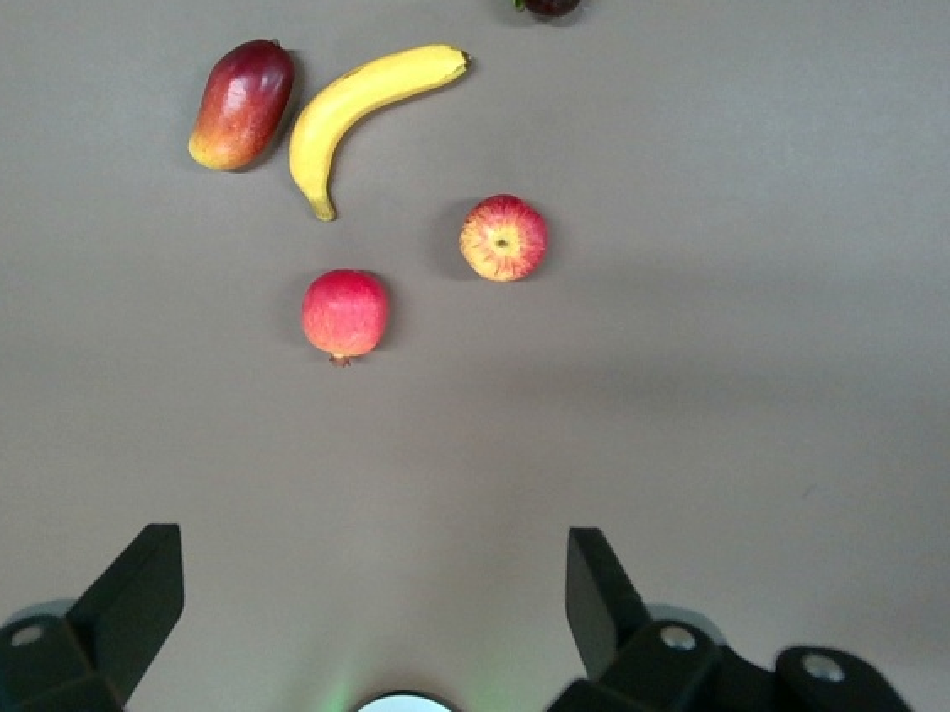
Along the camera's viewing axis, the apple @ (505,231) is twenty-one inches out.
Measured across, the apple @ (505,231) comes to three inches.
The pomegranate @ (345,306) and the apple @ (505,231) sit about six inches from each other.
